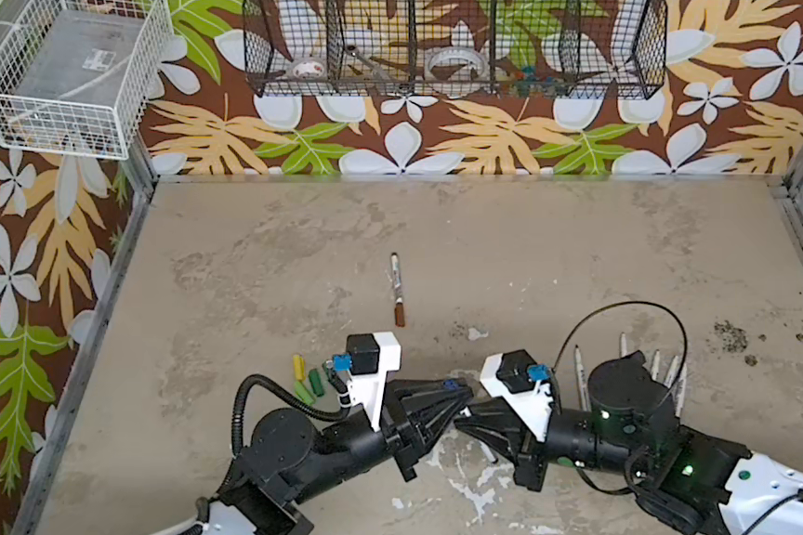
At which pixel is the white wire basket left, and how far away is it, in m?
(72, 66), 0.869 m
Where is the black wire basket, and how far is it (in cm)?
(414, 19), 98.3 cm
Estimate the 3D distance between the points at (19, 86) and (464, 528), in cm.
77.7
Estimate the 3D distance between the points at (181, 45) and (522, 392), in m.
0.768
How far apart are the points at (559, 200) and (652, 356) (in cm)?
33.6
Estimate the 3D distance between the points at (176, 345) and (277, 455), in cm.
49.6
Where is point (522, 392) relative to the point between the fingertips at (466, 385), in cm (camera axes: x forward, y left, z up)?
-7.9, -5.0, 1.0
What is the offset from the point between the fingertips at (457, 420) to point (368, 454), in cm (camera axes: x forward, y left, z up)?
-7.0, 9.0, -1.6
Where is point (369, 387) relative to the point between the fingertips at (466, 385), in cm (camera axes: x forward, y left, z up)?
-6.3, 9.5, 1.1
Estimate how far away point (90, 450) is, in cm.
91.8
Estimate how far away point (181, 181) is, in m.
1.249
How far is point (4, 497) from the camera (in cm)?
86.8
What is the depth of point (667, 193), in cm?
121.3
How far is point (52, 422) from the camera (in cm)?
98.1
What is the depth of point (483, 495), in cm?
87.6
